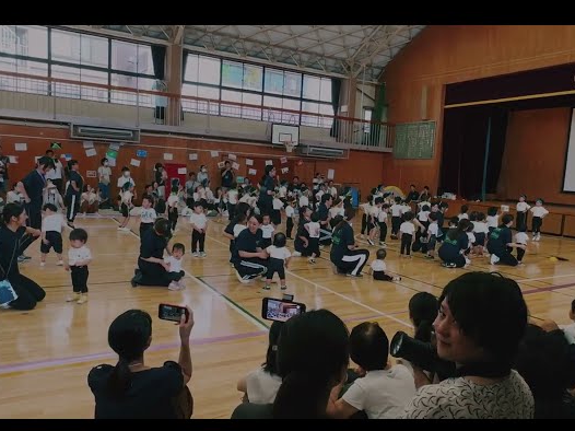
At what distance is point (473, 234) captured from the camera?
9310 millimetres

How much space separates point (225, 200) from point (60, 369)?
1056 cm

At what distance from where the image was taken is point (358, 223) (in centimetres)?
1420

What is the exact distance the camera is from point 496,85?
14.6 meters

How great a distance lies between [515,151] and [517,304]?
58.2 feet

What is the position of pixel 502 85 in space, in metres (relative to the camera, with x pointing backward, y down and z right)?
(-14.37, -3.97, 6.58)

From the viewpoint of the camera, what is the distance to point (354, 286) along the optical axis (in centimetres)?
657

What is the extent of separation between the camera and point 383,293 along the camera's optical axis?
244 inches

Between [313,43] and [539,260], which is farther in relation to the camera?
[313,43]

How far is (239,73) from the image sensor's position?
18.3m

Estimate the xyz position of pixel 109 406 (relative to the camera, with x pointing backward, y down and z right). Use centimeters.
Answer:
(-180, 71, -66)

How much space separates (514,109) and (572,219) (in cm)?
476

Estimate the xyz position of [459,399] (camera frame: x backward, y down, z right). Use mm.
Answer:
(-1099, 434, 406)

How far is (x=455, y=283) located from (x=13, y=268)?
4.87m

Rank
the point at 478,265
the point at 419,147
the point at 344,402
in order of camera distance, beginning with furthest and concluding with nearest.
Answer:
the point at 419,147
the point at 478,265
the point at 344,402

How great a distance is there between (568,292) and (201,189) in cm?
973

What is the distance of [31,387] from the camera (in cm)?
320

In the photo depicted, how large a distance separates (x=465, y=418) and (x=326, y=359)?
43 cm

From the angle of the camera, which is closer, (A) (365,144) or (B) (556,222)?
(B) (556,222)

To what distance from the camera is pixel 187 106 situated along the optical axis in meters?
16.7

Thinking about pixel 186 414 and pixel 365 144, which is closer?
pixel 186 414

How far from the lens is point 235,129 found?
17.4 meters

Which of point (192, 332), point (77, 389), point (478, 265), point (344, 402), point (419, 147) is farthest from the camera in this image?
point (419, 147)
